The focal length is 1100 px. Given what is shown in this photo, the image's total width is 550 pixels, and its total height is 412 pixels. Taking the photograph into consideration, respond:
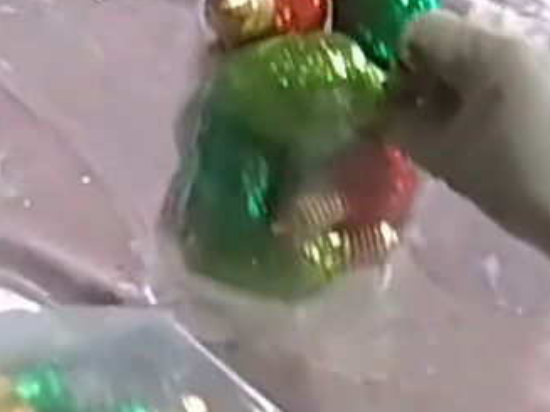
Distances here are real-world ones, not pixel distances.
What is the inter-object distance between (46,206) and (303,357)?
0.22m

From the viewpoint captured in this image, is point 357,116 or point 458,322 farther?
point 458,322

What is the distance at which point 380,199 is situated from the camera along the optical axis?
48.6 centimetres

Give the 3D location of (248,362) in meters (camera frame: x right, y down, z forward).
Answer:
(-0.017, 0.094, 0.676)

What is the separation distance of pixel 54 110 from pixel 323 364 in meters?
0.32

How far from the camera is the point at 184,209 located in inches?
20.75

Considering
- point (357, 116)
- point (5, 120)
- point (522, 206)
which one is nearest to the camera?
point (522, 206)

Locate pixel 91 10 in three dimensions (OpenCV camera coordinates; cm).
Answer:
(-17.1, -18.2, 101.2)

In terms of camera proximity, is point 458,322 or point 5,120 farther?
point 5,120

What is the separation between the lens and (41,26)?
97.8 centimetres

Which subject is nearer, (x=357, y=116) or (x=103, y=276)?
(x=357, y=116)

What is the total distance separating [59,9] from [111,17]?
51 mm

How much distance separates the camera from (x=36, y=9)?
100.2 cm

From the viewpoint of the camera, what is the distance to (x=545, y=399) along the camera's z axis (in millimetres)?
696

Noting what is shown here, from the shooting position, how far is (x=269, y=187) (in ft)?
1.61

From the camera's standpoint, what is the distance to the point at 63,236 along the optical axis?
29.11 inches

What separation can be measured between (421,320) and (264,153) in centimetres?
28.1

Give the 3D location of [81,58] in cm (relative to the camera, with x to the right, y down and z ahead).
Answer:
(-16.7, -12.8, 94.1)

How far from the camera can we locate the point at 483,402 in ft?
2.25

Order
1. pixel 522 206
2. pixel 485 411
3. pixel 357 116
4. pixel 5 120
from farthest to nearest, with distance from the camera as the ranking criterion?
pixel 5 120
pixel 485 411
pixel 357 116
pixel 522 206

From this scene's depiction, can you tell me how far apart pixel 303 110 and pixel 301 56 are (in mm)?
23

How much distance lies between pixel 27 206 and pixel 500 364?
334 mm

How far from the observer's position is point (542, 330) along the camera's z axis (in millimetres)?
752
